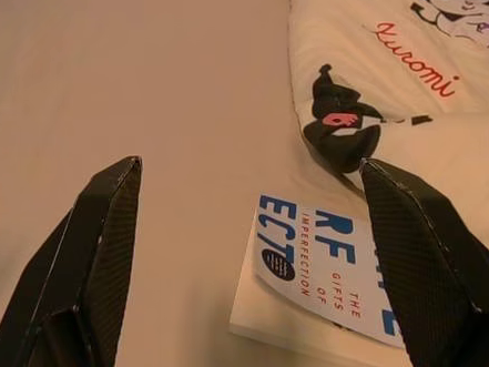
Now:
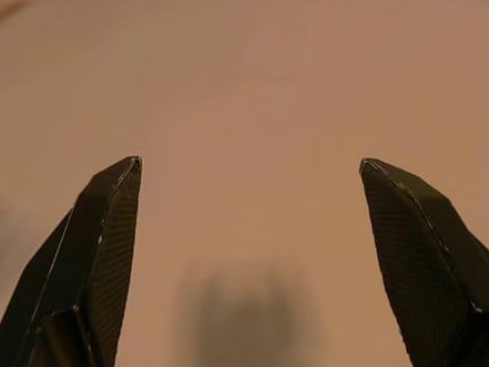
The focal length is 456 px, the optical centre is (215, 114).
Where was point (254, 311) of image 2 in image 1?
hidden
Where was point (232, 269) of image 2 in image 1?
[22, 236]
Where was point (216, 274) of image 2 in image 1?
[8, 245]
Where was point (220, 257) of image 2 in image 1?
[10, 231]
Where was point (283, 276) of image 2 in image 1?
hidden
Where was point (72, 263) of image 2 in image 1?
on the gripper
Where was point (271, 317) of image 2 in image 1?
hidden
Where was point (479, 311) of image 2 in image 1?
on the gripper
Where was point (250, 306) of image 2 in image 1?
hidden
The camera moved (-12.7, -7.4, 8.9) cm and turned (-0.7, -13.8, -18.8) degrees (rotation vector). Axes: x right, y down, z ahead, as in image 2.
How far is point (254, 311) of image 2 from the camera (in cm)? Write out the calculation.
In image 1: hidden, so can't triangulate
Estimated depth ≈ 39.1 cm
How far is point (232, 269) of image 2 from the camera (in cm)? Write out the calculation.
In image 1: (22, 236)
Lens distortion: small
Corrected for the turn = (22, 236) rotated by (0.7, 13.8, 18.8) degrees = (115, 175)
Shift in x = 115 - 232 = -117 px
Pixels from centre = 115 - 215 = -100 px
Depth = (focal length · move right - pixels from centre · move ahead) / shift = (456 · (-12.7) - (-100) · 8.9) / (-117) = (-5791.2 - (-890)) / (-117) = -4901.2 / (-117) = 41.9 cm
